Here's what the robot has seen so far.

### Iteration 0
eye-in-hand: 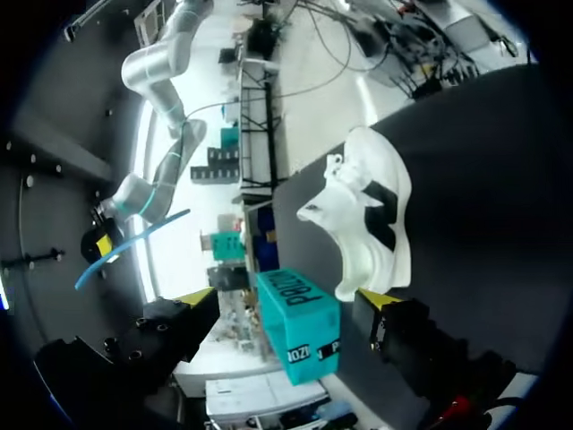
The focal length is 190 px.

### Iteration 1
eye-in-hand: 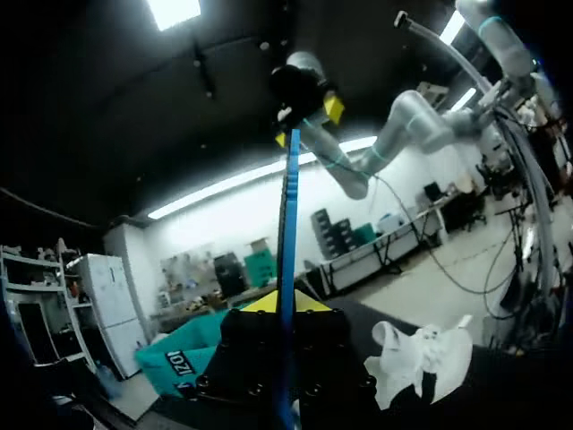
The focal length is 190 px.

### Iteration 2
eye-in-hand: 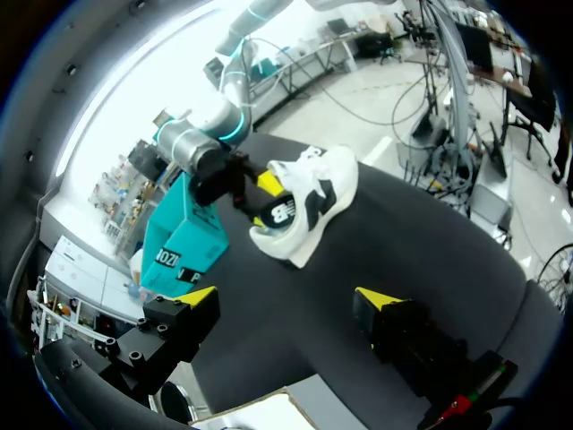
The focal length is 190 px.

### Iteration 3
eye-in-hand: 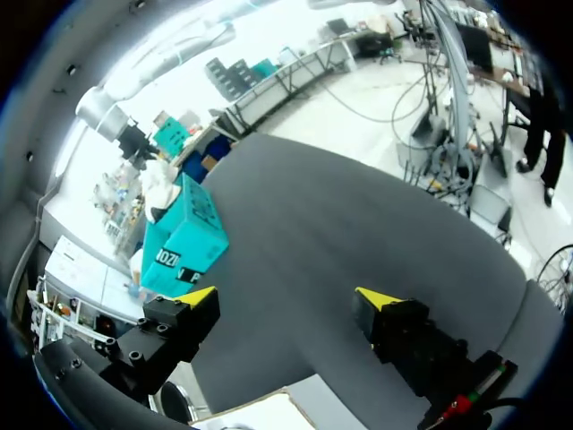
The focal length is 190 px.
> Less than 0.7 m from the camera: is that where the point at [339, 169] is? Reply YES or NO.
YES
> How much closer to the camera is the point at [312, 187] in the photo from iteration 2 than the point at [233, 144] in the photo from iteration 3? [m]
1.93
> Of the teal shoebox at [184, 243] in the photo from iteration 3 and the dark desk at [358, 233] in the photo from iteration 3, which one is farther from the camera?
teal shoebox
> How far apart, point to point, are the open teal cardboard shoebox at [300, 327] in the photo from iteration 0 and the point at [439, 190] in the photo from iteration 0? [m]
0.42
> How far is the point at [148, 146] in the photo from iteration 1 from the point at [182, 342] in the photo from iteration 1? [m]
2.91
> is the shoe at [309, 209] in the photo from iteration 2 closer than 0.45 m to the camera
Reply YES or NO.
YES
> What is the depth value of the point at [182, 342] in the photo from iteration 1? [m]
0.48
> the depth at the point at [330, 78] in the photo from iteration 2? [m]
2.93
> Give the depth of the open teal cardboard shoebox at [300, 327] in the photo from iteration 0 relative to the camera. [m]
0.42
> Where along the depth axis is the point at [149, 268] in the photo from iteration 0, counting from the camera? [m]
2.62
